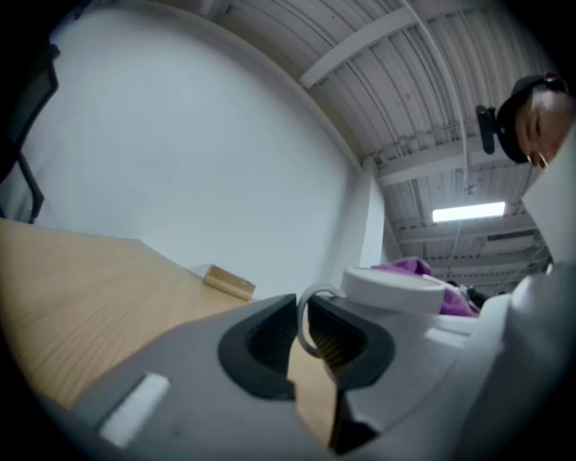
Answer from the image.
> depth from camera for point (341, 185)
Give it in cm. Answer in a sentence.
From where the picture was taken, point (341, 185) is about 137.4 cm away.
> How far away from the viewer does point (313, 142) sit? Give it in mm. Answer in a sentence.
The depth of point (313, 142) is 1163 mm.
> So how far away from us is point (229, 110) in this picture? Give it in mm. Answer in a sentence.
Seen from the camera, point (229, 110) lies at a depth of 680 mm.
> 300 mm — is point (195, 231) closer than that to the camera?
Nope.
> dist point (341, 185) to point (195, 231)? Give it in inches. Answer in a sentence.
Going straight from point (341, 185) to point (195, 231) covers 53.3 in.
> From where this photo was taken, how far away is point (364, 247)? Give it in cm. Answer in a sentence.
Point (364, 247) sits 107.9 cm from the camera.
